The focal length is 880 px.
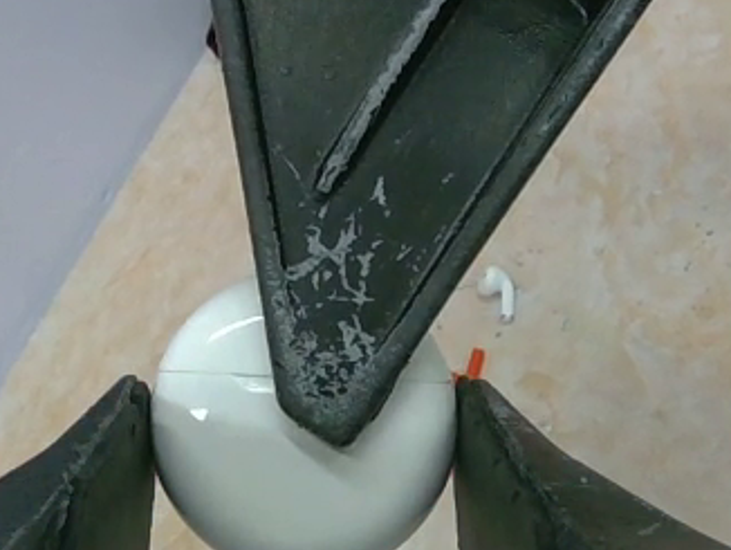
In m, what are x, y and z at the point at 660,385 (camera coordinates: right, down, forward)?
(0.127, 0.048, 0.387)

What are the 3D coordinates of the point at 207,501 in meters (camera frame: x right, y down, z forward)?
(-0.024, 0.034, 0.128)

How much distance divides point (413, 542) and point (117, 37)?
525 mm

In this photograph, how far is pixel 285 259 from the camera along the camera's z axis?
0.124 metres

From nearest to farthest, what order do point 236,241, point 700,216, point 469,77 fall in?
point 469,77 < point 700,216 < point 236,241

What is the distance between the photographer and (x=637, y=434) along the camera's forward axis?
0.378 m

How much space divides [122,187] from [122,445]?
25.66 inches

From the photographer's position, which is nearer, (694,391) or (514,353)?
(694,391)

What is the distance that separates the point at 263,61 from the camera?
0.407ft

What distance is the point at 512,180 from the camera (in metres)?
0.119

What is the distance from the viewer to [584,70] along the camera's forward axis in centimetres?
11.6

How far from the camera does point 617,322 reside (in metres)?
0.417

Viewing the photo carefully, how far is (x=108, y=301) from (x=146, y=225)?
0.238 ft

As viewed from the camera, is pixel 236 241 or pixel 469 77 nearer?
pixel 469 77

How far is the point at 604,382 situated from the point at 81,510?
13.23 inches

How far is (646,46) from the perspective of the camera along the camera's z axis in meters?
0.517

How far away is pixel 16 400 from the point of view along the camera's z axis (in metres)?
0.628

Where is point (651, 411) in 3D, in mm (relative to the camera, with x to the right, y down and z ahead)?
(121, 58, 381)

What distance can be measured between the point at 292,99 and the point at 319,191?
14mm

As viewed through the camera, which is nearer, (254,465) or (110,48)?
(254,465)

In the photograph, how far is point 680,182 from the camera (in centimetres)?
44.6

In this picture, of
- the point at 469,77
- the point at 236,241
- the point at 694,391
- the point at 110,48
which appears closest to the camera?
the point at 469,77
